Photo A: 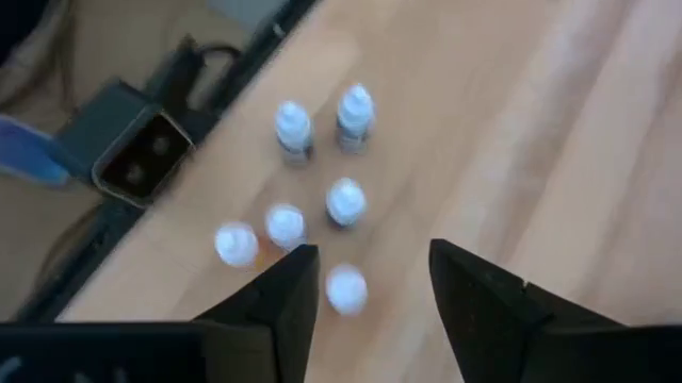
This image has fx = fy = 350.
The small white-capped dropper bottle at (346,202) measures two centimetres across.
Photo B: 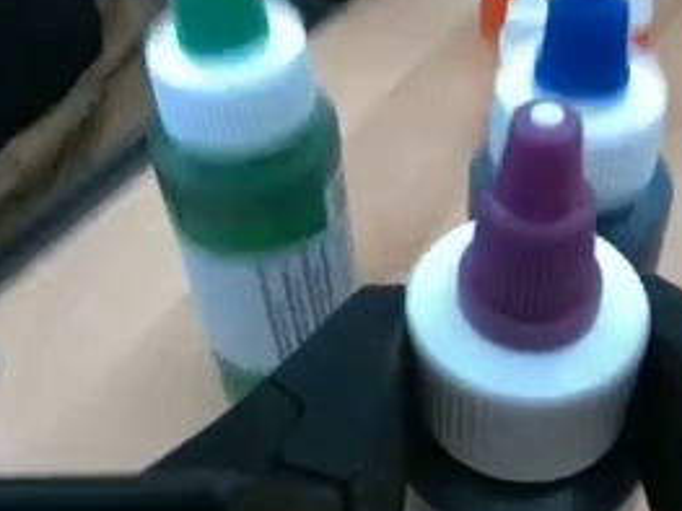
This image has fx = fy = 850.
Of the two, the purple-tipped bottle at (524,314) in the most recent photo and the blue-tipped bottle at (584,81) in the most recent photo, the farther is the blue-tipped bottle.
